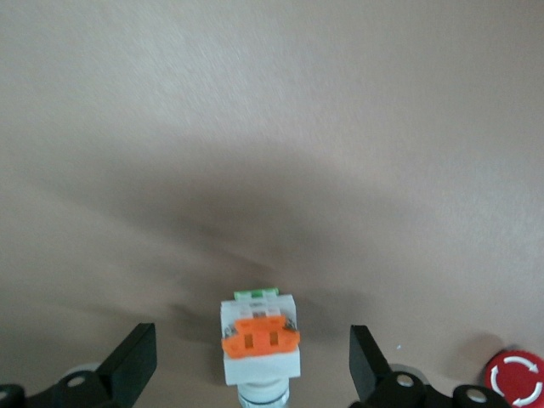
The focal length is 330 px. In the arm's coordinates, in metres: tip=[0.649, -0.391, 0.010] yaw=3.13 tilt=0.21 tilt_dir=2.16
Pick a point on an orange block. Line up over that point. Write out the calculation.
Orange block: pixel (260, 338)
Going straight down, the gripper lands at: (253, 332)
Gap right in the image ≈ 0.003 m
Gap up in the image ≈ 0.004 m
Image right, in the arm's axes = (cos(yaw), sin(yaw)) = (cos(3.13), sin(3.13)) = (-1.000, 0.012)
Image up, in the arm's axes = (-sin(yaw), cos(yaw)) = (-0.012, -1.000)
Move = gap right * image right + gap up * image up = 0.003 * (-1.000, 0.012) + 0.004 * (-0.012, -1.000) = (-0.003, -0.004) m
New position = tip + move = (0.649, -0.391) + (-0.003, -0.004) = (0.646, -0.395) m
Distance to move = sqrt((-0.003)^2 + (-0.004)^2) = 0.005 m
Lined up to begin with (within 0.02 m)? 0.005 < 0.02, so yes
